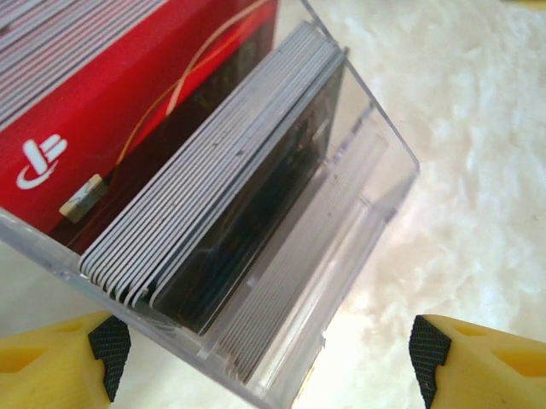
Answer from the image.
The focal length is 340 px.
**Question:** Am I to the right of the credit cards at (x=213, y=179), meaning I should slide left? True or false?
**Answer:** true

